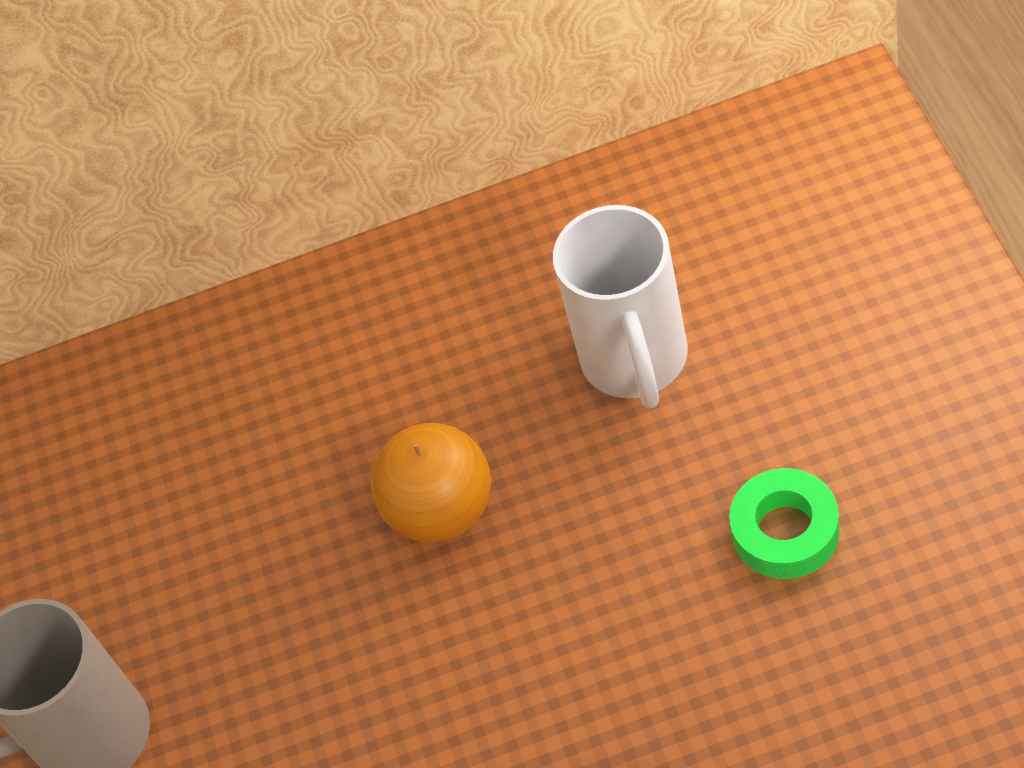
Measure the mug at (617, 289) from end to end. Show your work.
Physical span ≈ 12.0 cm
Endpoints: (602, 207), (638, 397)
Span in the image = √((638 − 602)² + (397 − 207)²) = 193 px
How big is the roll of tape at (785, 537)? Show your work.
Physical span ≈ 6.3 cm
Endpoints: (778, 469), (790, 578)
Span in the image = √((790 − 778)² + (578 − 469)²) = 110 px
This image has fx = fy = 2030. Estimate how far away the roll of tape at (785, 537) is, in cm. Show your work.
Depth = focal length × physical span ÷ span in the image = 2030 × 6.3 ÷ 110 = 116.3 cm
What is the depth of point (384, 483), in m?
1.155
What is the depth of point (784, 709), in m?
1.097
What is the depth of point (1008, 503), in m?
1.141
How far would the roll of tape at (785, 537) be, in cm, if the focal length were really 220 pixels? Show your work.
Depth = focal length × physical span ÷ span in the image = 220 × 6.3 ÷ 110 = 12.6 cm
